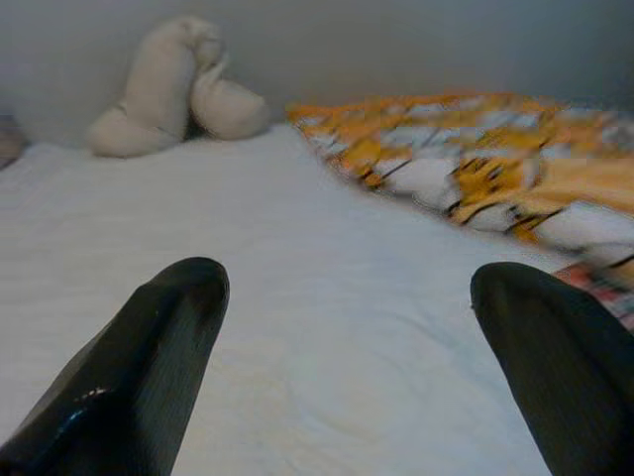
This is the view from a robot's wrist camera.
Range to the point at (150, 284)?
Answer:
0.082 m
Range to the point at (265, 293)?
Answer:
0.462 m
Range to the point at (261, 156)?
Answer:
0.908 m
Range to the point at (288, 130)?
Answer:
1.095 m
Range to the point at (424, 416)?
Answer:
0.308 m
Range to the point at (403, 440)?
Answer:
0.294 m
